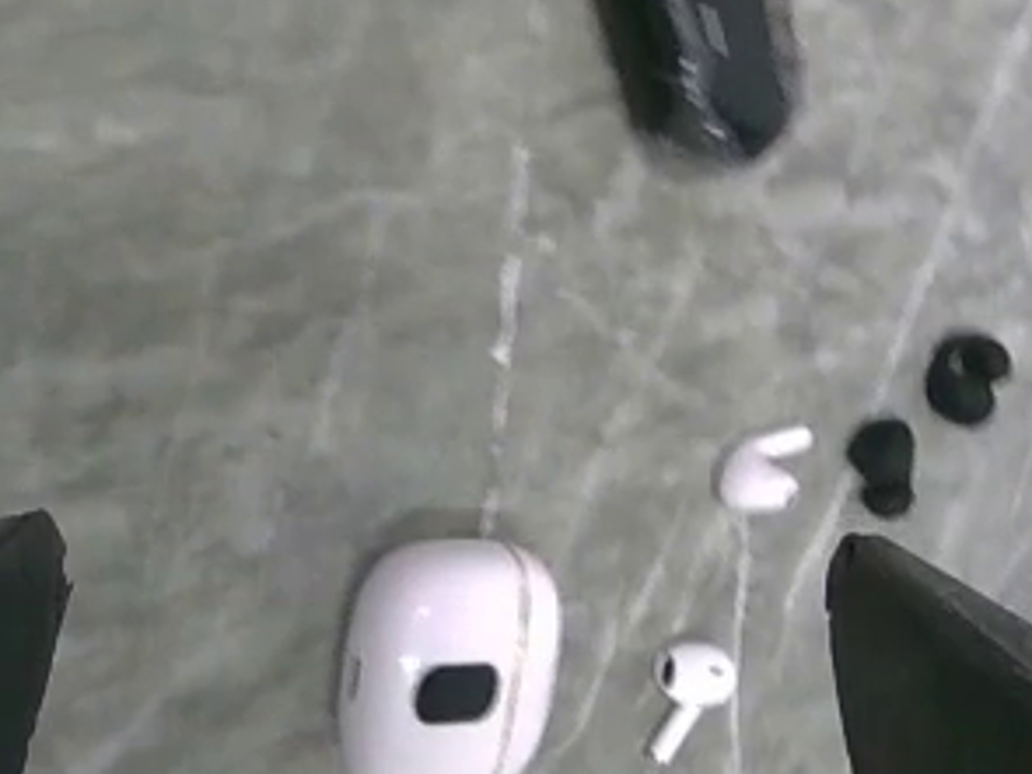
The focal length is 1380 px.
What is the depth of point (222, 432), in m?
0.253
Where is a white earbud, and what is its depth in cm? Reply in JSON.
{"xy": [697, 677], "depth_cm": 32.3}
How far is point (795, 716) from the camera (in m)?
0.363
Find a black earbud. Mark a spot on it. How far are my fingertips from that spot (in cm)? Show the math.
Where the fingertips would meet: at (441, 554), depth ~ 14.9 cm
Black earbud: at (970, 362), depth ~ 37.1 cm
Ahead = object depth - fingertip depth = 37.1 - 14.9 = 22.2 cm
Right of the fingertips ~ 13.5 cm
Down from the fingertips ~ -2.5 cm
Total distance = sqrt(ahead**2 + right**2 + down**2) = sqrt(22.2**2 + 13.5**2 + (-2.5)**2) = 26.1 cm
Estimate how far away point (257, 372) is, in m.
0.255
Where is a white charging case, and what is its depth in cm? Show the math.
Location: (456, 618)
Opposite edges: (341, 672), (554, 672)
Apparent span = 554 - 341 = 213 px
Real span ~ 4.4 cm
Distance from the camera = focal length * real span / apparent span = 1380 * 4.4 / 213 = 28.5 cm
